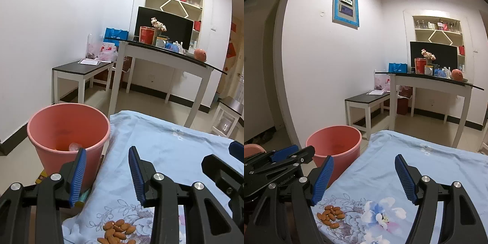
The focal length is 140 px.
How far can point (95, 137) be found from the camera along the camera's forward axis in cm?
43.9

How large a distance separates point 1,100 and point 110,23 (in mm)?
1782

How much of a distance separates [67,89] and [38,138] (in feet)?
3.824

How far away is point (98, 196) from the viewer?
228 millimetres

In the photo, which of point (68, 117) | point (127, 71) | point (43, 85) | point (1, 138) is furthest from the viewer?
point (127, 71)

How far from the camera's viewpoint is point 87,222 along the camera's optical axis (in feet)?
0.591

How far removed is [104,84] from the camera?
2007 mm

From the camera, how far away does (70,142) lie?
1.601ft

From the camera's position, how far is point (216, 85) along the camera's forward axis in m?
1.819

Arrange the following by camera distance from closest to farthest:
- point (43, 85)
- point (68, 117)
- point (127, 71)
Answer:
point (68, 117) < point (43, 85) < point (127, 71)

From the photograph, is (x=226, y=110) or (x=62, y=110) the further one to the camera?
(x=226, y=110)

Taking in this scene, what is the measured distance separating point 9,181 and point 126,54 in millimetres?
1088

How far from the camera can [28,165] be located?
0.707 meters

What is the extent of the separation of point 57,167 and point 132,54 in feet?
2.550

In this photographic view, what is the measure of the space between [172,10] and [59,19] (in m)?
1.642

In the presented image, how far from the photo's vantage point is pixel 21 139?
0.835 m

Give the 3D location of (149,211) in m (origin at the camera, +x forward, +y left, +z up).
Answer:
(0.221, -0.056, -0.169)

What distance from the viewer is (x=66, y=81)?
130.2 centimetres

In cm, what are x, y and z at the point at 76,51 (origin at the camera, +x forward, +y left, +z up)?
(129.9, 47.6, 76.7)

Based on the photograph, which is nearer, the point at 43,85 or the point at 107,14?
the point at 43,85

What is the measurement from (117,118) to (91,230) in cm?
35.6

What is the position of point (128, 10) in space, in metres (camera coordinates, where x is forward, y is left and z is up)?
(1.510, -0.133, 1.581)

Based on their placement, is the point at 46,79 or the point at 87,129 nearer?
the point at 87,129
